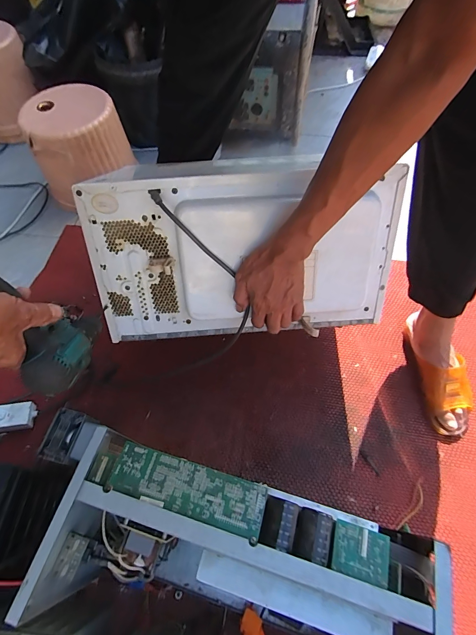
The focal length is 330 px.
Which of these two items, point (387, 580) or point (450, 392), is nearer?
point (387, 580)

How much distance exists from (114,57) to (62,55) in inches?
6.15

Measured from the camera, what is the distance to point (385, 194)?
505 mm

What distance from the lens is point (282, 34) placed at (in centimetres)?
85.5

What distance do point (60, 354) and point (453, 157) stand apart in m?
0.614

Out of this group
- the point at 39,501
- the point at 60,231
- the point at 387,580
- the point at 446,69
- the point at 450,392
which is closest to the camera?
the point at 446,69

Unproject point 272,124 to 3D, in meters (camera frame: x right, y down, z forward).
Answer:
(0.109, -0.625, 1.045)

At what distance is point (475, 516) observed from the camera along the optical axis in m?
0.637

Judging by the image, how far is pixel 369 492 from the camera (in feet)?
2.155

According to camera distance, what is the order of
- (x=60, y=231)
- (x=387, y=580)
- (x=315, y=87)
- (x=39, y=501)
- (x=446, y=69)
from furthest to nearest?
(x=315, y=87)
(x=60, y=231)
(x=39, y=501)
(x=387, y=580)
(x=446, y=69)

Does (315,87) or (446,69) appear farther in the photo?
(315,87)

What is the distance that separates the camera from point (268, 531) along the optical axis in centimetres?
36.0

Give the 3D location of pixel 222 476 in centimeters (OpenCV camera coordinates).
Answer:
(-1.9, 18.7, 38.8)

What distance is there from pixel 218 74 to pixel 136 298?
437 millimetres

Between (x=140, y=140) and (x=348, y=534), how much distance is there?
119.9 cm

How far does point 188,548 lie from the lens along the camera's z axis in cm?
61.6

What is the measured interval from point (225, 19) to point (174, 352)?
24.96 inches

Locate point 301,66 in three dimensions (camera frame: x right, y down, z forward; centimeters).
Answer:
(17.6, -69.7, 89.5)

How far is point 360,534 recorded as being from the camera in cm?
36.1

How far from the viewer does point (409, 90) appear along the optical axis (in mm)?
303

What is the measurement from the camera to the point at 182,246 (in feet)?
1.681

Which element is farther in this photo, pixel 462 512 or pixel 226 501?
pixel 462 512

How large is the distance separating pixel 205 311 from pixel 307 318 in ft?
0.650
